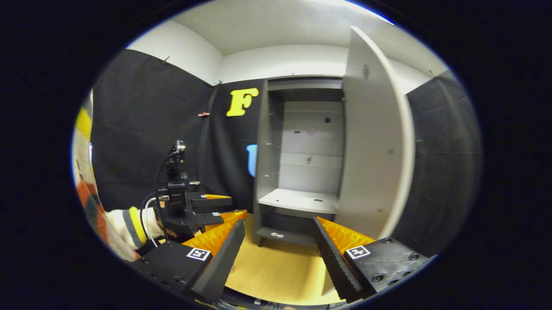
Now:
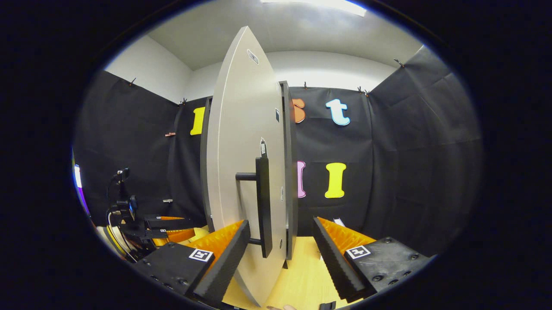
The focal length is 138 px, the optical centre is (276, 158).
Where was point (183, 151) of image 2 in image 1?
[217, 132]
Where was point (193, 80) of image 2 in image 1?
[227, 64]
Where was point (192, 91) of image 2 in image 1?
[225, 74]
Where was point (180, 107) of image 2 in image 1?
[215, 89]
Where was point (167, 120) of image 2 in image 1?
[201, 100]
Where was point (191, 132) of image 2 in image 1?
[228, 114]
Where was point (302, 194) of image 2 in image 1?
hidden
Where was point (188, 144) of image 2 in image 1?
[224, 125]
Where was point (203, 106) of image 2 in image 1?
[244, 89]
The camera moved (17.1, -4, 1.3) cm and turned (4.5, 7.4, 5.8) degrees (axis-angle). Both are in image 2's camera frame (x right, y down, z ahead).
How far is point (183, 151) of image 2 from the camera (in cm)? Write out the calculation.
Same point in image 1: (217, 132)
Lens distortion: too large to triangulate
Depth by eye ≈ 103.4 cm
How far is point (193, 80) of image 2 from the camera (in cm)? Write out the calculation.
Same point in image 1: (227, 64)
Lens distortion: too large to triangulate
Depth by eye ≈ 140.0 cm
